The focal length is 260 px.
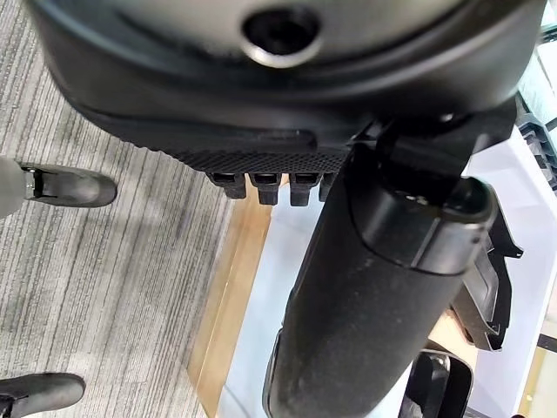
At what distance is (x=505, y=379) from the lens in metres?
0.427

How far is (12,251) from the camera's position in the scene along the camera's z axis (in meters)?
0.429

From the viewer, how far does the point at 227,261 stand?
0.558 m

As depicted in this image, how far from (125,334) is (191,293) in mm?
143

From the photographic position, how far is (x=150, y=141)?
0.203 ft

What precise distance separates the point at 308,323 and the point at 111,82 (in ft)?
0.225

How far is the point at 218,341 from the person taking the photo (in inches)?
19.97

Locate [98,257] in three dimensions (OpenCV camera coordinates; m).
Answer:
(-0.364, 0.071, 0.492)

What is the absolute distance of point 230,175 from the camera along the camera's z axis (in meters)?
0.160

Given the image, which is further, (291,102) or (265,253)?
(265,253)

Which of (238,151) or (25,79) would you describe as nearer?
(238,151)

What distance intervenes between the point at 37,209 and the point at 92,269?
134 millimetres

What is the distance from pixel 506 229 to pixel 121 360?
71.3 centimetres

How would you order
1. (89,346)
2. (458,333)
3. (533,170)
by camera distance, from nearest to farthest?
(533,170)
(458,333)
(89,346)

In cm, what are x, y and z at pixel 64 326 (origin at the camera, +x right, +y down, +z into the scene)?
(-42.0, 19.6, 47.9)

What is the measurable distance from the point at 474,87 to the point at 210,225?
0.575 m

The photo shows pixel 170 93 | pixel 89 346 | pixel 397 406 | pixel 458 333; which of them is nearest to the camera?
pixel 170 93

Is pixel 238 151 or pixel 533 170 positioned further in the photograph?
pixel 533 170

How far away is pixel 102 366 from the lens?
20.26 inches

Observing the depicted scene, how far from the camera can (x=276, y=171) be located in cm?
11.0

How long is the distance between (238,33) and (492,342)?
51.3cm

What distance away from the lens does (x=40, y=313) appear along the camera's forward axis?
1.505 feet

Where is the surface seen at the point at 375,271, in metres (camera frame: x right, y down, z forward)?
(0.019, 0.012, 0.060)
